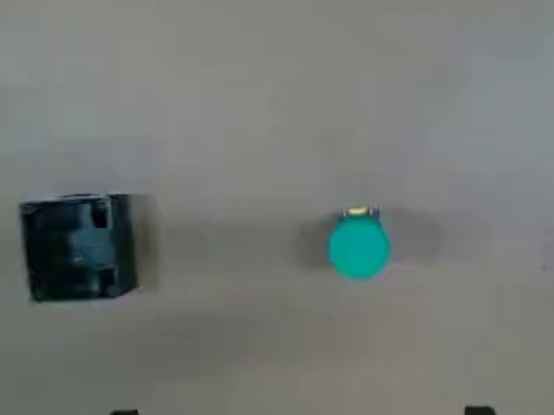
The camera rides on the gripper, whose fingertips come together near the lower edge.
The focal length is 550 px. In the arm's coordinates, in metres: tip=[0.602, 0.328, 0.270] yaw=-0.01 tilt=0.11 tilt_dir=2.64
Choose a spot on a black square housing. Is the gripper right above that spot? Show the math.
Black square housing: at (78, 237)
Going straight down, the gripper lands at: (360, 269)
Error right in the picture ≈ -0.207 m
Error up in the picture ≈ 0.026 m
Picture right, in the arm's axes = (cos(yaw), sin(yaw)) = (cos(-0.01), sin(-0.01)) = (1.000, -0.010)
Picture up, in the arm's axes = (-sin(yaw), cos(yaw)) = (0.010, 1.000)
Move = error right * picture right + error up * picture up = -0.207 * (1.000, -0.010) + 0.026 * (0.010, 1.000) = (-0.207, 0.028) m
New position = tip + move = (0.602, 0.328) + (-0.207, 0.028) = (0.395, 0.356) m
Distance to move = sqrt((-0.207)^2 + 0.028^2) = 0.209 m
Lined up (within 0.02 m)? 0.209 >= 0.02, so no
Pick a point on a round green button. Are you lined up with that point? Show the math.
Round green button: at (359, 241)
Going straight down, the gripper lands at: (360, 269)
Error right in the picture ≈ 0.003 m
Error up in the picture ≈ 0.028 m
Picture right, in the arm's axes = (cos(yaw), sin(yaw)) = (cos(-0.01), sin(-0.01)) = (1.000, -0.010)
Picture up, in the arm's axes = (-sin(yaw), cos(yaw)) = (0.010, 1.000)
Move = error right * picture right + error up * picture up = 0.003 * (1.000, -0.010) + 0.028 * (0.010, 1.000) = (0.003, 0.028) m
New position = tip + move = (0.602, 0.328) + (0.003, 0.028) = (0.605, 0.356) m
Distance to move = sqrt(0.003^2 + 0.028^2) = 0.028 m
Lined up (within 0.02 m)? 0.028 >= 0.02, so no
